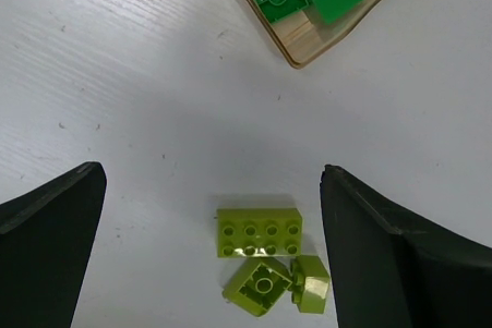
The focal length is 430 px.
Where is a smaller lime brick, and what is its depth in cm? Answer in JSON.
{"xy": [255, 289], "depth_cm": 33.2}
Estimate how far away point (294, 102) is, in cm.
31.6
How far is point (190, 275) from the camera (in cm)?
34.1
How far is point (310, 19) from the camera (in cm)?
29.9
